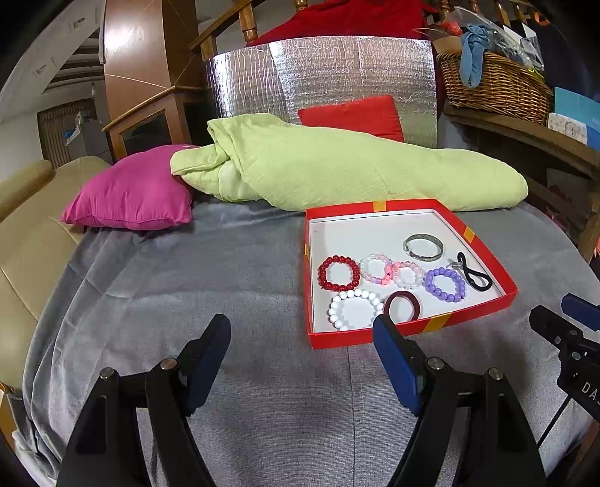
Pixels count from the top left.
Taking depth into account, the spot at (x=485, y=260) and the shallow red tray at pixel (x=375, y=228) are 19.6 cm apart.
The shallow red tray at pixel (x=375, y=228) has a depth from the camera of 38.0 cm.
In camera coordinates, the pink cushion at pixel (x=131, y=198) has a depth of 43.0 cm.
The direct distance between the red cushion at pixel (x=352, y=116) and the silver foil panel at pixel (x=319, y=75) works out to 23.9 cm.
The straight-line distance between the pink cushion at pixel (x=131, y=198) and the spot at (x=386, y=259) is 55.8 cm.
Depth-wise, of the red cushion at pixel (x=352, y=116) and the spot at (x=386, y=259), the nearer is the spot at (x=386, y=259).
Along the camera's viewing axis, the rolled green quilt at pixel (x=337, y=168) is 40.6 cm out.
Out of the spot at (x=268, y=163) and the silver foil panel at pixel (x=319, y=75), the one further from the camera is the silver foil panel at pixel (x=319, y=75).
